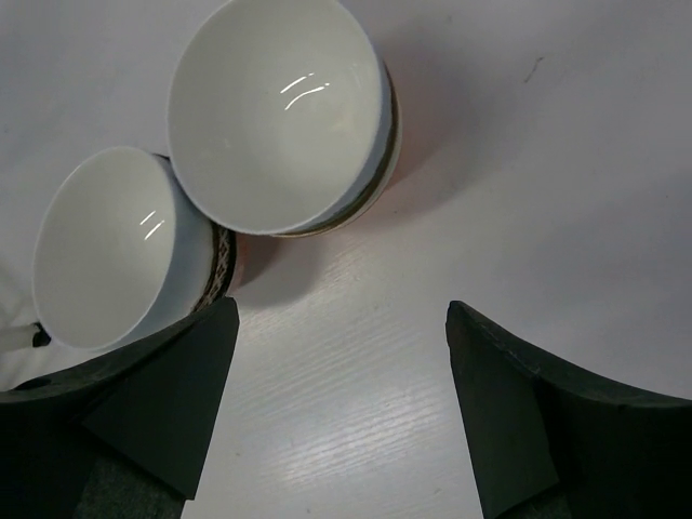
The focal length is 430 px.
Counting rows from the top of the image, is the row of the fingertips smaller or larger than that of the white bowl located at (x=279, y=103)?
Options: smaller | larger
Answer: larger
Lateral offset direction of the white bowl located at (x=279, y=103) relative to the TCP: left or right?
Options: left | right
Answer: left
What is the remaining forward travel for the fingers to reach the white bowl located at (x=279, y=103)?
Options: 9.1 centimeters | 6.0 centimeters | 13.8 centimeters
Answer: 13.8 centimeters
